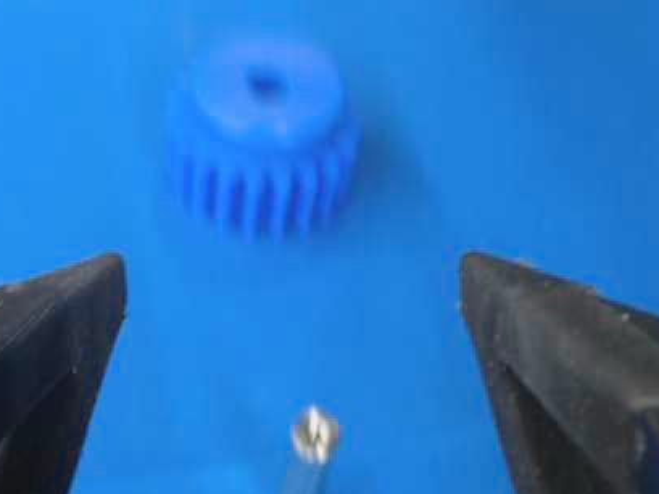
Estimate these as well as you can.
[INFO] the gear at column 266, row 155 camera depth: 32.2 cm
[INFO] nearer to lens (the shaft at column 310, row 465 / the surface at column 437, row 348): the shaft at column 310, row 465
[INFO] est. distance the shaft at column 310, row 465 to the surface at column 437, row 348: 8.2 cm
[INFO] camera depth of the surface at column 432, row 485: 29.8 cm
